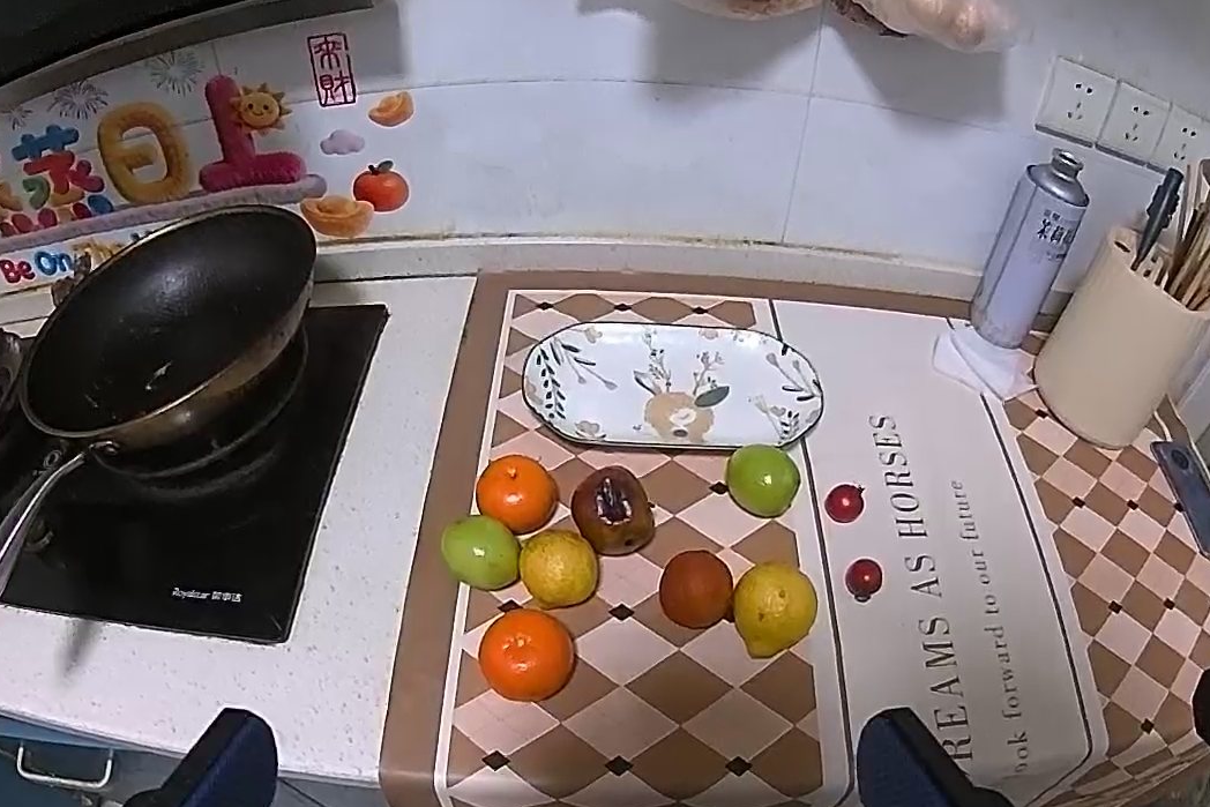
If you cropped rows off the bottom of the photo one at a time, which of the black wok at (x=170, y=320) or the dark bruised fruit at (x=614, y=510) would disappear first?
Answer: The dark bruised fruit.
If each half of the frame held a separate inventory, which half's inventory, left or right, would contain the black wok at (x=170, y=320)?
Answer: Left.
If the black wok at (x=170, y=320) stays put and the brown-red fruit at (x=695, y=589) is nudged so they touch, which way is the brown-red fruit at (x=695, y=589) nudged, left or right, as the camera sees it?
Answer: Left.
